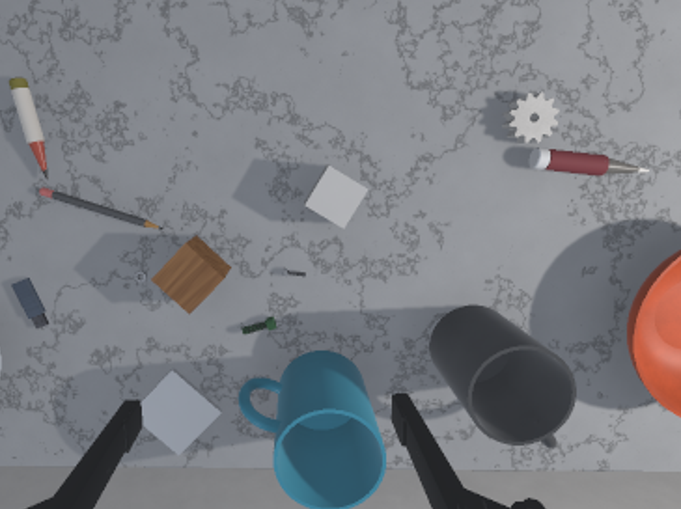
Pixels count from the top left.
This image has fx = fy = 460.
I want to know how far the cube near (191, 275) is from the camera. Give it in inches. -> Estimated at 15.0 inches.
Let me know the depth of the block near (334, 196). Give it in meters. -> That's 0.387 meters.
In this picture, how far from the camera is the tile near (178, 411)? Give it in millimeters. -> I'd estimate 444 millimeters.
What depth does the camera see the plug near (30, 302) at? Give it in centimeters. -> Looks like 40.8 centimeters.
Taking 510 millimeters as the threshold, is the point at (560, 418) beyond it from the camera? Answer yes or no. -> no
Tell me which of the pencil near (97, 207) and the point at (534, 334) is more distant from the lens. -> Probably the point at (534, 334).
